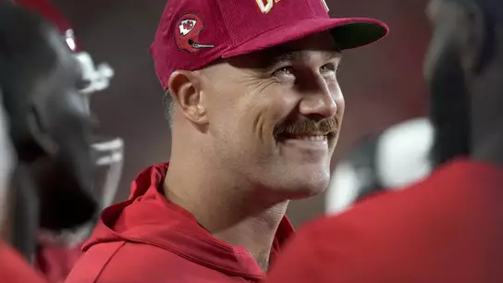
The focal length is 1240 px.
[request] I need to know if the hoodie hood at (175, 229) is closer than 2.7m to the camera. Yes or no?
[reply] yes
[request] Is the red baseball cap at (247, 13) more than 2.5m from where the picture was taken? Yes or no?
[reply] no
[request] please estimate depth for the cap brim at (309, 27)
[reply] Close to 1.23m.
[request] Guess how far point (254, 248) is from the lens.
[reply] Close to 1.30m.
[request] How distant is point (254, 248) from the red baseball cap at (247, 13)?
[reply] Roughly 0.25m.
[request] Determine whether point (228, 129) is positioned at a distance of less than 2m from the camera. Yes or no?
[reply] yes
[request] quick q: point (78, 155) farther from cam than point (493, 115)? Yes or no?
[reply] yes
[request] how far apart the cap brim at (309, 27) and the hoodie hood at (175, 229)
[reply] They're about 0.24m apart.
